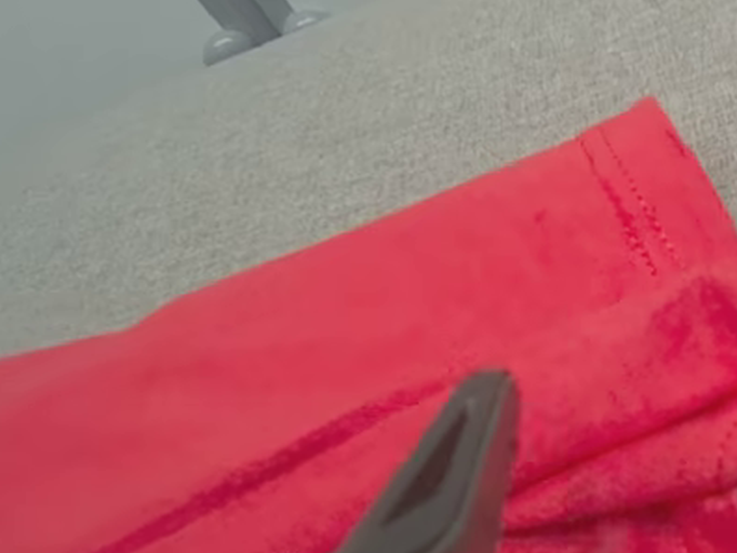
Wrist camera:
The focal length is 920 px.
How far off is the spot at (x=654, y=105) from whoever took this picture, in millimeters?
174 mm
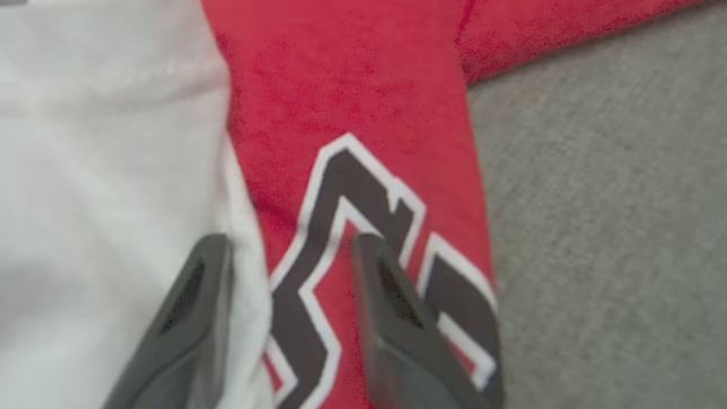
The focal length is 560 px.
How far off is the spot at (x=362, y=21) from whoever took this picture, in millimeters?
114 mm
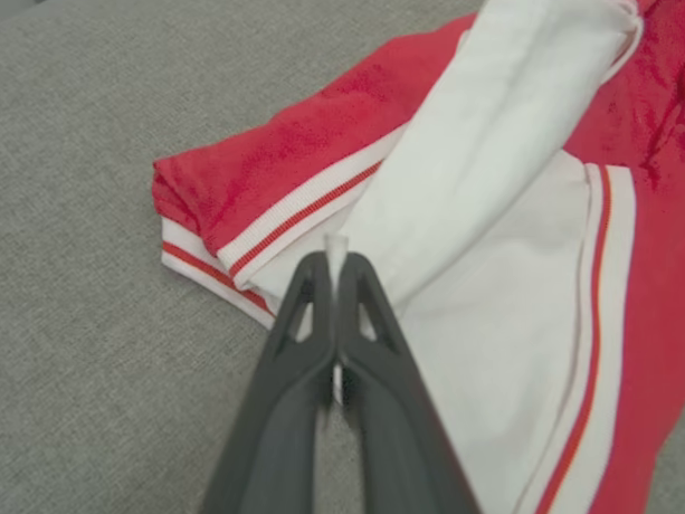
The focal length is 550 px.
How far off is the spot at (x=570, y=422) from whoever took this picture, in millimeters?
175 mm
